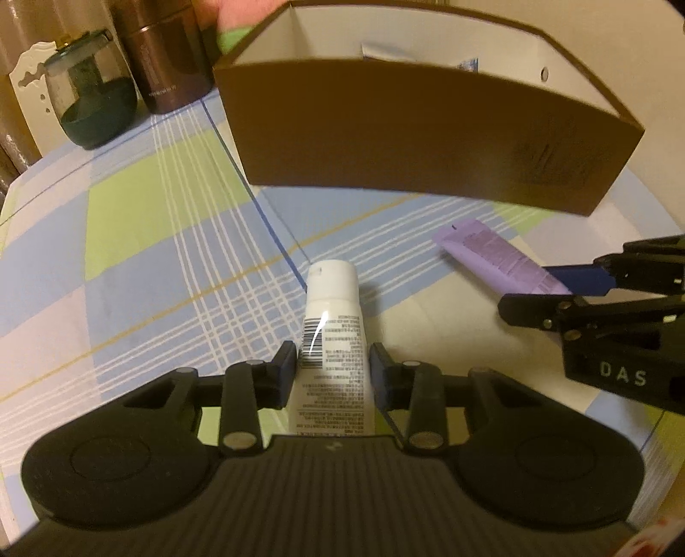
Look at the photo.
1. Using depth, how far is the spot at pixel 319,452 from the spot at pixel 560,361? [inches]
8.0 in.
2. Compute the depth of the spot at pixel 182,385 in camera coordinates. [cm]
8.1 cm.
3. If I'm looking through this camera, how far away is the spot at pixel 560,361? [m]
0.177 m.
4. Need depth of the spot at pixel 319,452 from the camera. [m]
0.057 m.
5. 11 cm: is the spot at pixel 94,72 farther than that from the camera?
Yes.
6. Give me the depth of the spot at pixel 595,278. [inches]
5.2 in.
